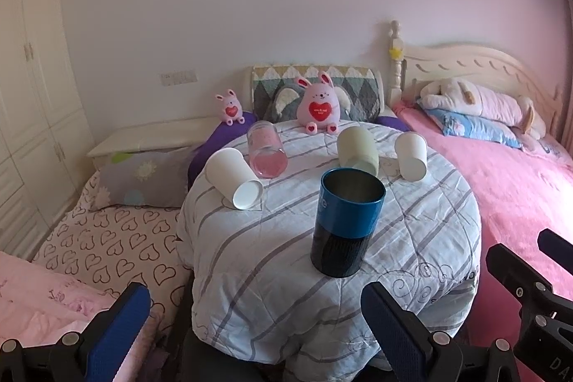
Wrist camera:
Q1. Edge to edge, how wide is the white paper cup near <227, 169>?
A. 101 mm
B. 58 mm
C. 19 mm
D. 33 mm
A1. B.

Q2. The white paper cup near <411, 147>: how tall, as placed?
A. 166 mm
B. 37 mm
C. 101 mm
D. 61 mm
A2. D.

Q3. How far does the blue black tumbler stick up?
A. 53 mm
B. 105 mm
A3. B.

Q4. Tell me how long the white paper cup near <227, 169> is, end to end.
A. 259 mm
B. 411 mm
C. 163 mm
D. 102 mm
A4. D.

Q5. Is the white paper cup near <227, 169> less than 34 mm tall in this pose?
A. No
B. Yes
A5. A.

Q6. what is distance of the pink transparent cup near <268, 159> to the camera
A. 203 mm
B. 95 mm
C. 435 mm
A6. C.

